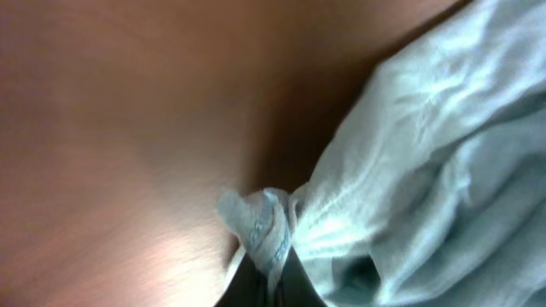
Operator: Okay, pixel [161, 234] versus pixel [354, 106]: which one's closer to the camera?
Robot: pixel [354, 106]
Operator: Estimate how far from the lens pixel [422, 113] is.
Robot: 13.4 cm
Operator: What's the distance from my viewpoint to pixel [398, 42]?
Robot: 12.6 cm
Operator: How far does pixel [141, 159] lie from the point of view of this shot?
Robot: 14.5 cm
